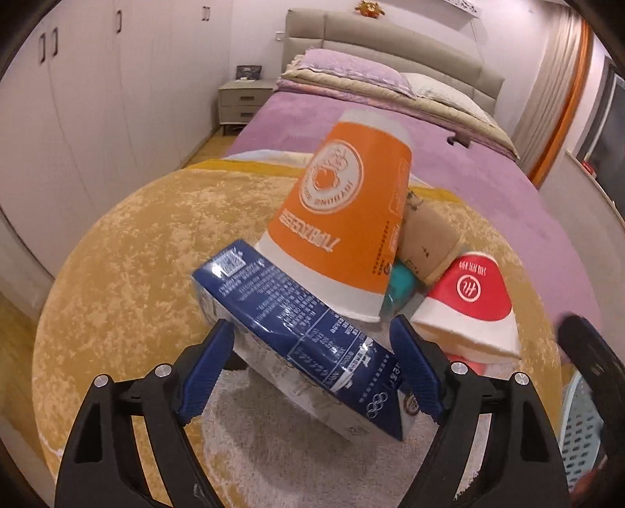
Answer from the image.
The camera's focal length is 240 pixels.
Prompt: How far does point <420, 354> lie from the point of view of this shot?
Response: Point <420, 354> sits about 8 cm away.

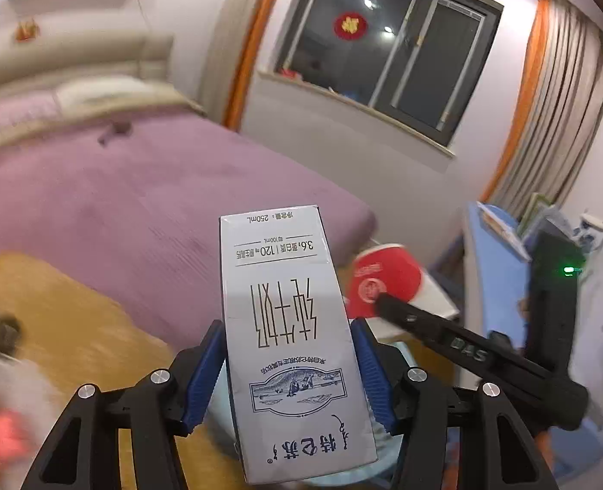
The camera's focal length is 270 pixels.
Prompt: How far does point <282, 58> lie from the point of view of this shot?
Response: Point <282, 58> sits about 185 cm away.

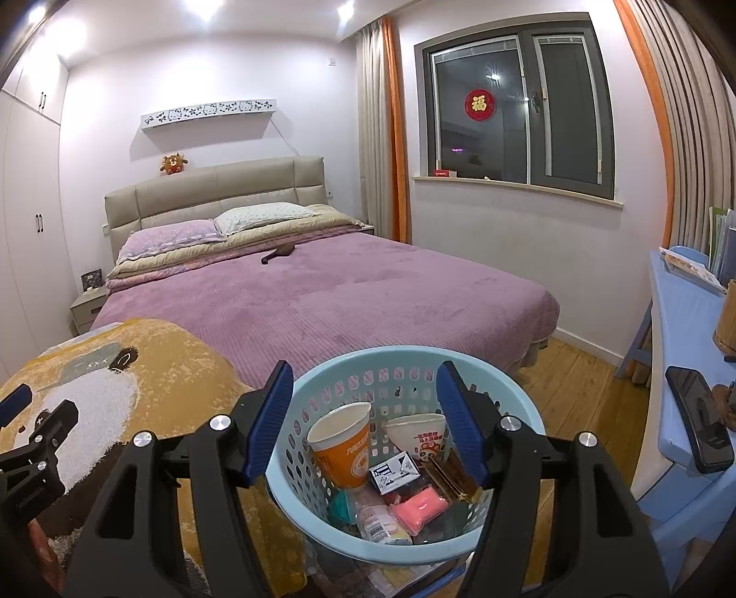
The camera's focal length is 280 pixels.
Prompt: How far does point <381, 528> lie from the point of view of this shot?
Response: Point <381, 528> sits about 24 cm away.

